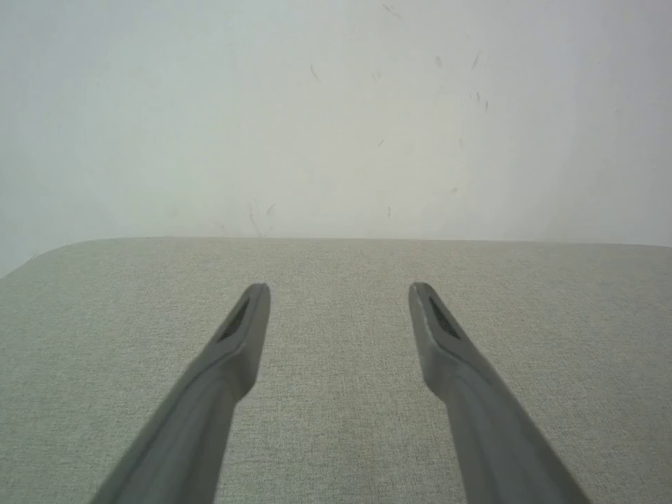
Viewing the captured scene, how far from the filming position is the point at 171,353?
0.288 metres

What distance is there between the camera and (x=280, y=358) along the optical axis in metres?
0.281

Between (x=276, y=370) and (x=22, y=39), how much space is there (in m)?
0.646

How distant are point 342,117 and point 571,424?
519 millimetres

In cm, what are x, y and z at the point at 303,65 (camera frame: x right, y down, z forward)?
(-5.2, -29.6, 54.2)

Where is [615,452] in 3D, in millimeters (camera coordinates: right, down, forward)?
(187, 135, 218)

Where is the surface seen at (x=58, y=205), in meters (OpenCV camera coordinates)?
(-0.519, -0.087, 0.652)

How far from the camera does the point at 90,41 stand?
51.7cm

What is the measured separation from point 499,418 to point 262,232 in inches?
25.97

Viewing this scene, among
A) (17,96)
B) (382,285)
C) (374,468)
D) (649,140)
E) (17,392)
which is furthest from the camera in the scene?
(649,140)

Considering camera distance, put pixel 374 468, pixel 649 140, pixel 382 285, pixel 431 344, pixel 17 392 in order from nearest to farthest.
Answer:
pixel 431 344
pixel 374 468
pixel 17 392
pixel 382 285
pixel 649 140

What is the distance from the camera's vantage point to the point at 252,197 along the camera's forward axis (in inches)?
25.77

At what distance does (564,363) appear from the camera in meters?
0.277

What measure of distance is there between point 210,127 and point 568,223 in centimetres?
72.6

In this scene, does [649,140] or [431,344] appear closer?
[431,344]

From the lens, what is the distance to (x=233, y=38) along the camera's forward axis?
1.707ft

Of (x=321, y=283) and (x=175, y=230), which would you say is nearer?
(x=321, y=283)

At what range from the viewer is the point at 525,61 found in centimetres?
54.5

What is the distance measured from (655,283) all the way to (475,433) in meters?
0.496

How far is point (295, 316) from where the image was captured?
1.078 ft

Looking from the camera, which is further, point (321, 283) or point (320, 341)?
point (321, 283)

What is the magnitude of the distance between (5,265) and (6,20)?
1.553 feet

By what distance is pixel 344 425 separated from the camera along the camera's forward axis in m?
0.233
